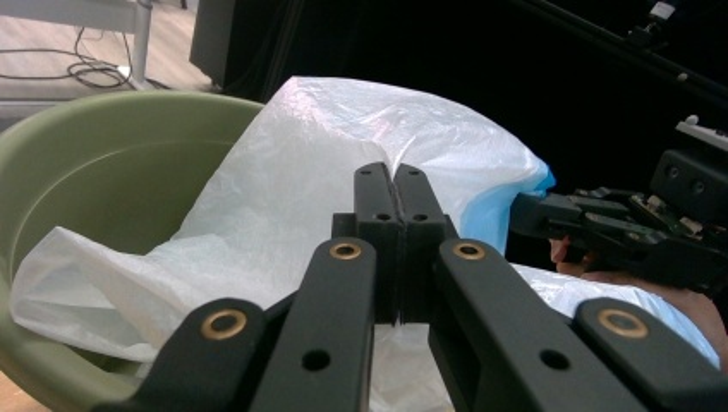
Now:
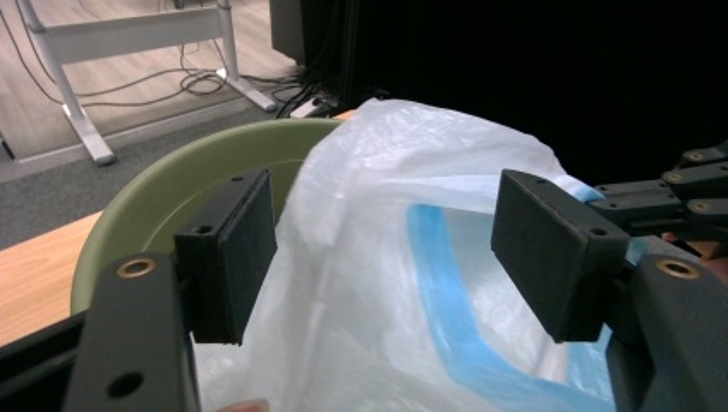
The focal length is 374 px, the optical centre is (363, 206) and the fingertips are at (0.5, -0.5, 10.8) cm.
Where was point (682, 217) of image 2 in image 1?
[581, 223]
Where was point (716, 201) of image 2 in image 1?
[602, 216]
